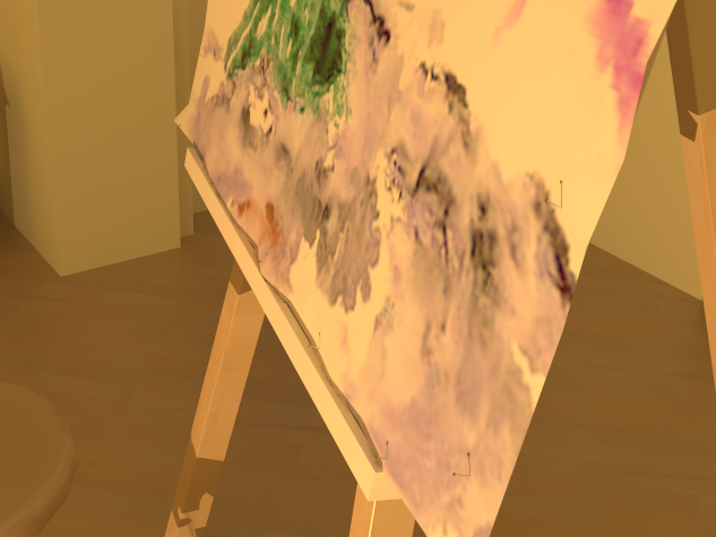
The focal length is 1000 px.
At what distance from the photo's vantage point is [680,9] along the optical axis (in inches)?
48.2

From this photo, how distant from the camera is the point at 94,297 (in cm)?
260

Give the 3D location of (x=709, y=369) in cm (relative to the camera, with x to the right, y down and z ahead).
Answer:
(85, 24, 240)

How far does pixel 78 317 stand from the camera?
2.52 meters

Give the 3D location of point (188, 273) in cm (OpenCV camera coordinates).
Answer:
(-46, 1, 274)

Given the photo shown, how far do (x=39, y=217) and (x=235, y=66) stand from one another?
1521mm

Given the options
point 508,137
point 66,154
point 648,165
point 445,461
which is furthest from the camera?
point 648,165

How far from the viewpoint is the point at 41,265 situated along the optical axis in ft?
9.01

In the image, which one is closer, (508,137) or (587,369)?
(508,137)

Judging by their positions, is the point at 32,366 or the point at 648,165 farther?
the point at 648,165

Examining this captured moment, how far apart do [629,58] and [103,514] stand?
5.08 feet

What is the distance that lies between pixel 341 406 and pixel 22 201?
2.12 meters

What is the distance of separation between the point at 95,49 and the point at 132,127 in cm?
23

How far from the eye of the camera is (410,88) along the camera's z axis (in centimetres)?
90

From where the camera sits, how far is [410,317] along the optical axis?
86 cm

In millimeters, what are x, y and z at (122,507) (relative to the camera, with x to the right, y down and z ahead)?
(-434, 440, 1919)

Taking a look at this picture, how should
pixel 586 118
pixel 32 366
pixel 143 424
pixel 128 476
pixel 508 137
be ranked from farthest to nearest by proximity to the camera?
1. pixel 32 366
2. pixel 143 424
3. pixel 128 476
4. pixel 508 137
5. pixel 586 118

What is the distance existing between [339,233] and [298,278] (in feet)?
0.38

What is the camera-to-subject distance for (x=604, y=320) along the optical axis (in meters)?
2.59

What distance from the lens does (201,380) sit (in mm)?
2292

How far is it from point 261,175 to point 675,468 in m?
1.24

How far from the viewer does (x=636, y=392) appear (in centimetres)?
230

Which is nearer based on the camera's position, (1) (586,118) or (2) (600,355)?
(1) (586,118)
